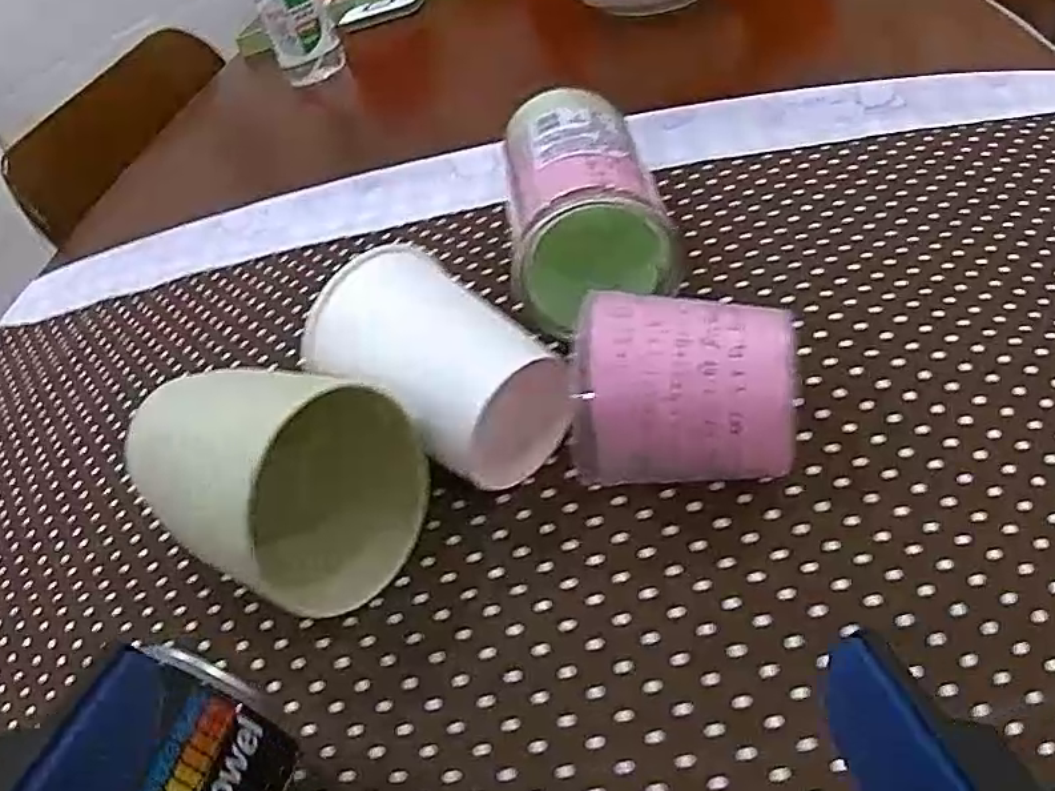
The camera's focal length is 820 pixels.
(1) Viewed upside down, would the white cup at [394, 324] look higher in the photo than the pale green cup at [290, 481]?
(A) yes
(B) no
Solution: B
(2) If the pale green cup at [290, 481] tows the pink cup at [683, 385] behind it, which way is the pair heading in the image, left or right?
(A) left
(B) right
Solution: A
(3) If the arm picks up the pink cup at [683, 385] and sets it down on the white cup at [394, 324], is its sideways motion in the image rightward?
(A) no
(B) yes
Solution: A
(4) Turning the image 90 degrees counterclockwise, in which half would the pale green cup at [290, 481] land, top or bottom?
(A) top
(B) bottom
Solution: B
